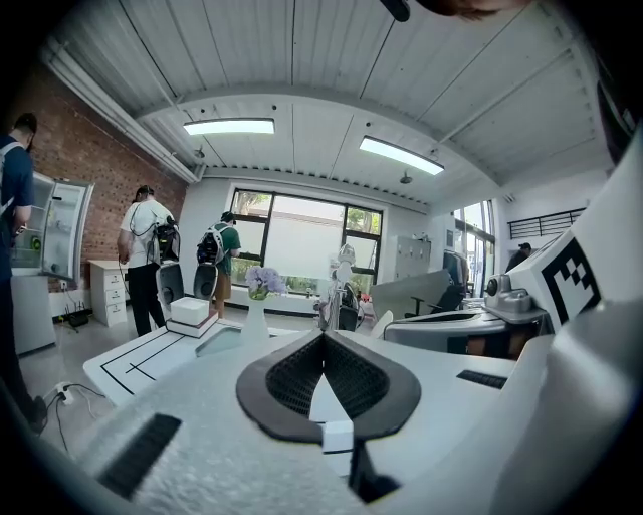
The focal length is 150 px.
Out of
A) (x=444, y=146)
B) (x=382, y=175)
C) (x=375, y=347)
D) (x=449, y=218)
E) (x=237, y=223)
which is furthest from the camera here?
(x=449, y=218)

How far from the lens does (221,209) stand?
8.901 ft

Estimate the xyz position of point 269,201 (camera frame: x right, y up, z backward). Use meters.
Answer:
(-1.144, 1.195, -3.148)

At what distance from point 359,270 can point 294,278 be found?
1.46m

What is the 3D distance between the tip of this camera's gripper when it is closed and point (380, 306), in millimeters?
2625

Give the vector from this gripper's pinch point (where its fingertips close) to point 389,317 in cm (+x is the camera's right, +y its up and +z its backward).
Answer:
(47.1, -38.3, -86.8)

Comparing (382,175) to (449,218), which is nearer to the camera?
(382,175)

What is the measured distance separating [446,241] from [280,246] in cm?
428.6

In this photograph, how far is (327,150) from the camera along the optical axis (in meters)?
2.12

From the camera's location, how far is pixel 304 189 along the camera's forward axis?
9.854ft

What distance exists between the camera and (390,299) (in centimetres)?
243.8

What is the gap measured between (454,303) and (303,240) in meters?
3.02

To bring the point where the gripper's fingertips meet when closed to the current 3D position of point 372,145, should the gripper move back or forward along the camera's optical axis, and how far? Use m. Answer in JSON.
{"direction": "forward", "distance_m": 1.352}

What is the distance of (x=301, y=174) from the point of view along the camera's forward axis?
2896 mm

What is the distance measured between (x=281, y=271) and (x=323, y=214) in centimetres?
152.6

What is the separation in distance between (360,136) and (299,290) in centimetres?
295.1

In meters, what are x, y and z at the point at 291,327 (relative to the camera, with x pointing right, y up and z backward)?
(-0.504, -1.218, -2.406)

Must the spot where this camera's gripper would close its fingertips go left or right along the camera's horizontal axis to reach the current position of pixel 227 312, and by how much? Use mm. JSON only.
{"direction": "left", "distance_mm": 1748}

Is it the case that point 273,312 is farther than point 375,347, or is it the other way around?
point 273,312

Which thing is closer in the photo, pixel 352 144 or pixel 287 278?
pixel 352 144

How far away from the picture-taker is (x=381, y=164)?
7.424 feet

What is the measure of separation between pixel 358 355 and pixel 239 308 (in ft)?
10.75

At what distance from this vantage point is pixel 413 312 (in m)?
2.27

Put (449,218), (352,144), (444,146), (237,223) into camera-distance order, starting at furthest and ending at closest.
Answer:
(449,218)
(237,223)
(352,144)
(444,146)

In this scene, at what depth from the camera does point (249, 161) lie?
2.51 metres

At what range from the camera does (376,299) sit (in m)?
2.46

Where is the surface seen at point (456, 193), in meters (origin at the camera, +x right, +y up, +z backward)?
(2.846, 1.311, -2.438)
